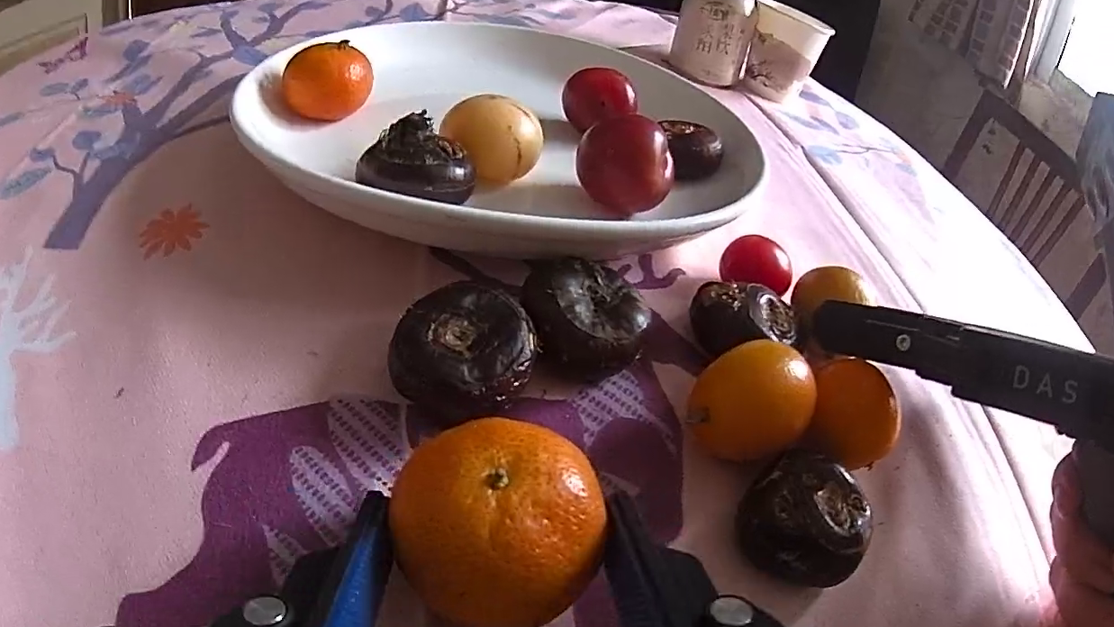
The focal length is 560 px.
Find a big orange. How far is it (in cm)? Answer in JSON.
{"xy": [500, 515], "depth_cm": 10.0}
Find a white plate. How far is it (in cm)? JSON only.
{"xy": [424, 64], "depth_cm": 30.7}
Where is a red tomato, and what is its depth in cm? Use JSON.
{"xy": [755, 258], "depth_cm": 19.6}
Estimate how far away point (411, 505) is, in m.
0.106
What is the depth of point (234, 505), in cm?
13.0
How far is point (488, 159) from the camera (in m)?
0.210
